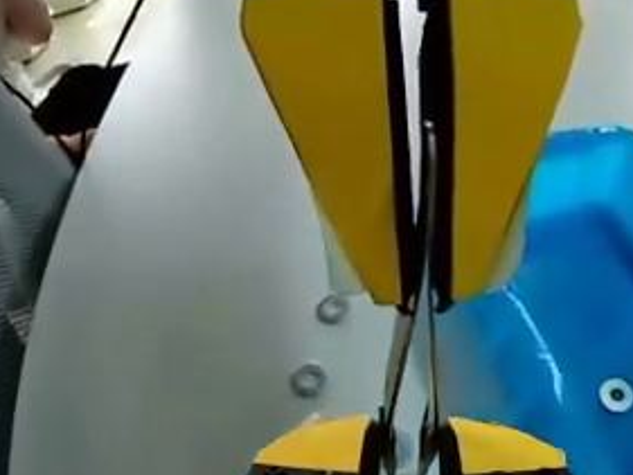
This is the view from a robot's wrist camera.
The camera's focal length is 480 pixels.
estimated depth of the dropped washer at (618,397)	160 mm
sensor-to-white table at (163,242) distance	262 mm
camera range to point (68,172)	323 mm
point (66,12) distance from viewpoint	3522 mm
